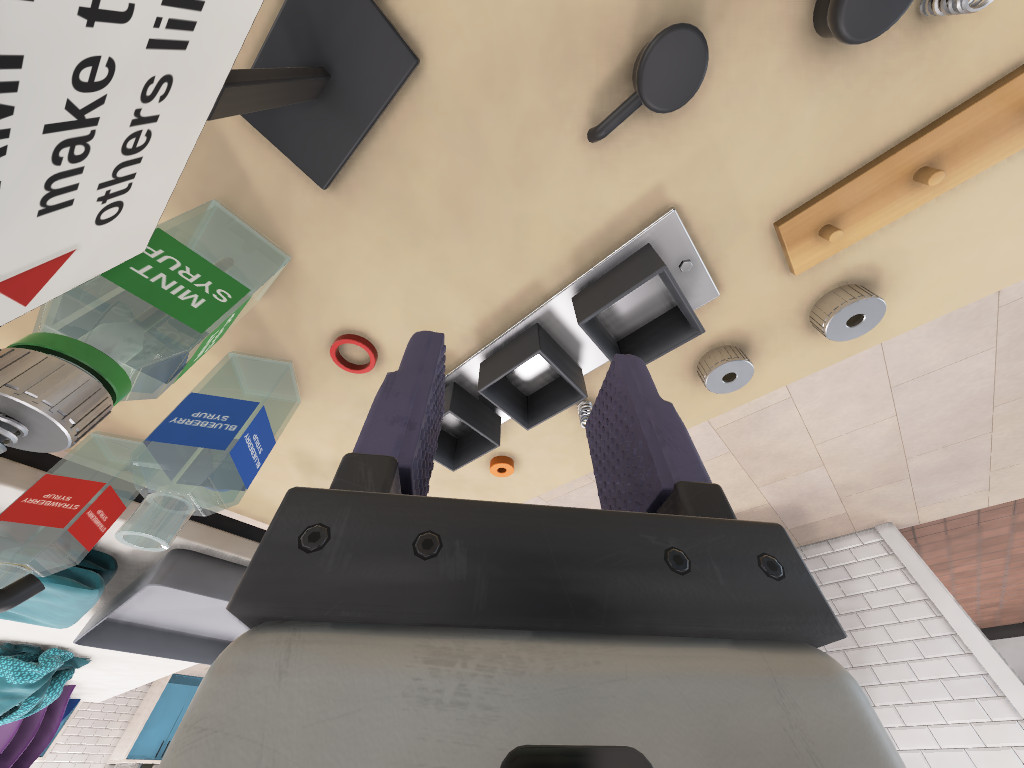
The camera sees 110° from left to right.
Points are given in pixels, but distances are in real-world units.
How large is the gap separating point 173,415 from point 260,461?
0.071 m

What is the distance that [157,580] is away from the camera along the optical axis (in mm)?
474

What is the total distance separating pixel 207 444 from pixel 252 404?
4.4 cm

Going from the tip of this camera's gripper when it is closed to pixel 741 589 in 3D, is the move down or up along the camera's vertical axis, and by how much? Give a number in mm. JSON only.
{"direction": "down", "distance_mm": 35}

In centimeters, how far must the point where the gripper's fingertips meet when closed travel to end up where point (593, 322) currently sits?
17.4

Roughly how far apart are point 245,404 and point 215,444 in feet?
0.136

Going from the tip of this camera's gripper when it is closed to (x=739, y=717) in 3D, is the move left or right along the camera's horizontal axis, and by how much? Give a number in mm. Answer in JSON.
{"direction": "right", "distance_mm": 26}

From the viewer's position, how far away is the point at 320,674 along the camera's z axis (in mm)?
45

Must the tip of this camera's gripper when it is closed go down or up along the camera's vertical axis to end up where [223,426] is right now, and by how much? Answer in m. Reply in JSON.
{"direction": "down", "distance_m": 0.033}

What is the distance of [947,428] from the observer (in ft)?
5.111

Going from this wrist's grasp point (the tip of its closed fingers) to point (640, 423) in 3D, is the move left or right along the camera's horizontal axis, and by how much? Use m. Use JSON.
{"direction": "right", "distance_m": 0.031}

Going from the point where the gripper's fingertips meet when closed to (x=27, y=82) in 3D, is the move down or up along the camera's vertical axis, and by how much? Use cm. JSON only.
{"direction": "up", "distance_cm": 6.0}

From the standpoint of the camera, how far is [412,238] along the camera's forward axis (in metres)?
0.270

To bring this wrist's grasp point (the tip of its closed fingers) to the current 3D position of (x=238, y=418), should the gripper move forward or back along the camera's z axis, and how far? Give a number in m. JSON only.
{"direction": "forward", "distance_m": 0.155}

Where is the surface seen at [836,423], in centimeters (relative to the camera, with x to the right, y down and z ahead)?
(138.8, 16.9, 153.5)

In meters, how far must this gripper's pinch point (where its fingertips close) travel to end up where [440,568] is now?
0.082

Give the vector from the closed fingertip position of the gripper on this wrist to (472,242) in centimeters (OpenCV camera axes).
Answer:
(-3.4, -10.7, 14.1)

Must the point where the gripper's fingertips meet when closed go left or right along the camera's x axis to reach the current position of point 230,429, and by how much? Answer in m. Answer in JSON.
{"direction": "left", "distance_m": 0.222}

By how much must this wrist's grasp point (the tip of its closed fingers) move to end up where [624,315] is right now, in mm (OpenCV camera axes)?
(93, -59, 177)

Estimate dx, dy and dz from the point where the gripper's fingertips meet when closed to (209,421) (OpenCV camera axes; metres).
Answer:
(-0.238, 0.029, 0.147)
